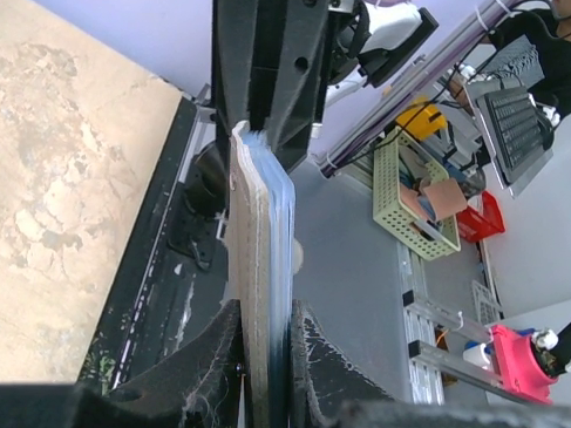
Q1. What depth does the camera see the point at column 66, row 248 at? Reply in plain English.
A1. Somewhere near 57.0 centimetres.

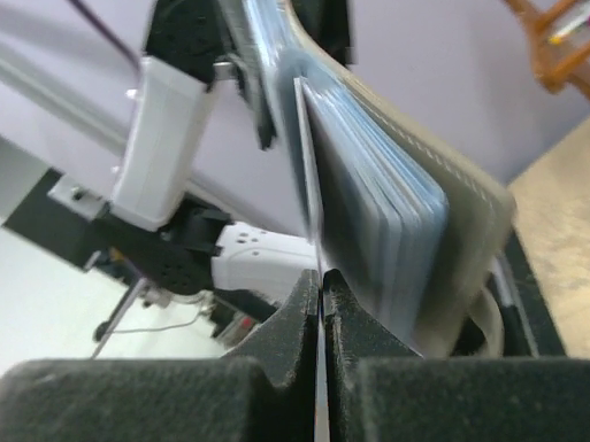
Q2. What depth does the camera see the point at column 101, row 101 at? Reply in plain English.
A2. Somewhere near 74.3 centimetres.

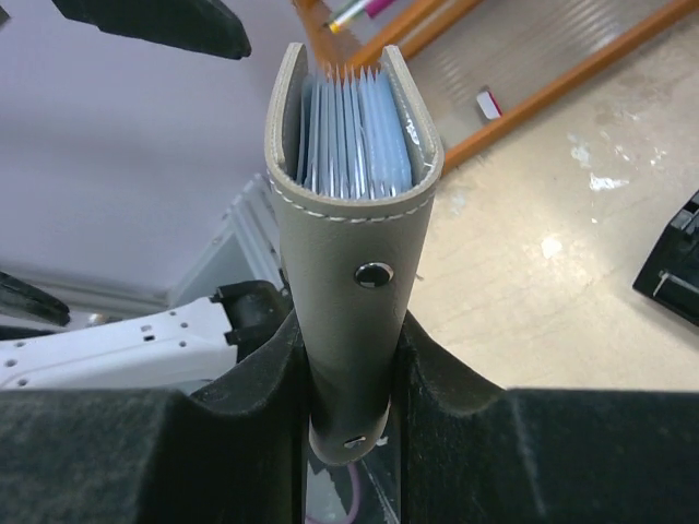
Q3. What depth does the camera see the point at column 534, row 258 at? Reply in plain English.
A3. Somewhere near 39.6 centimetres.

